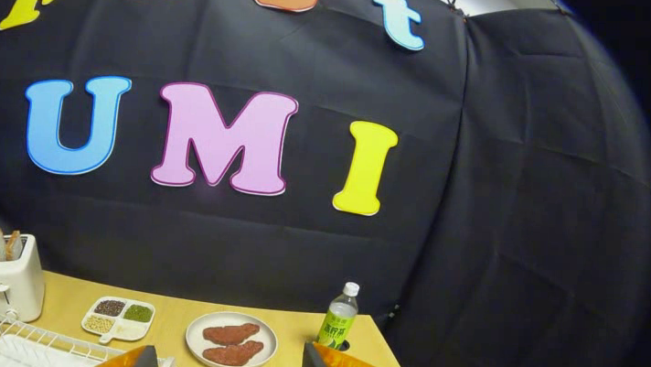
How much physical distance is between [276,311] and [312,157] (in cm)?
47.6

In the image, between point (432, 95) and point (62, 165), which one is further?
point (432, 95)

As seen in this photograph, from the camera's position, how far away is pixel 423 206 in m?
0.975

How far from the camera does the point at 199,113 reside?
691mm

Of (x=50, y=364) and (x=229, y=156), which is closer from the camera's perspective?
(x=50, y=364)

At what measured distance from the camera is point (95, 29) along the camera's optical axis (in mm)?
548

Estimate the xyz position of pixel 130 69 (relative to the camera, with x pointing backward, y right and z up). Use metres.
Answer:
(-0.608, -0.463, 0.370)

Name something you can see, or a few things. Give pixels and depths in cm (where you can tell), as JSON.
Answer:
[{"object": "white wire dish rack", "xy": [5, 356]}, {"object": "green bottle", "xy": [337, 317], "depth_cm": 54.5}]

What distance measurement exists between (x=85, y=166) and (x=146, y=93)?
10.65 inches

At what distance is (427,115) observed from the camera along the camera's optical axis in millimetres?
941

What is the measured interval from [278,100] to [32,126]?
687 millimetres

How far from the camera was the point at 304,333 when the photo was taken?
0.631 metres

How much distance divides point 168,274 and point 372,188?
2.138ft

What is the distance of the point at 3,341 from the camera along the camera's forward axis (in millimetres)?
221

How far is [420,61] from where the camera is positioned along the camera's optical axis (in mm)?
916

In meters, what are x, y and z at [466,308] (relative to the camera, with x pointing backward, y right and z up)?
(-0.812, 0.488, -0.413)

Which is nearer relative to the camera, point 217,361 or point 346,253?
point 217,361

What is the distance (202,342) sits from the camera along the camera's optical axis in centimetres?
49.2
